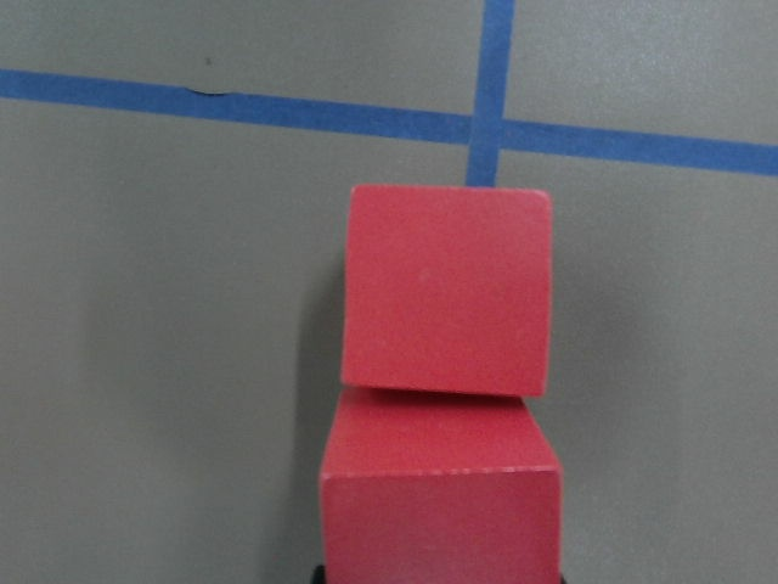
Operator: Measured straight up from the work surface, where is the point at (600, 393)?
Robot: Approximately 0.0 cm.
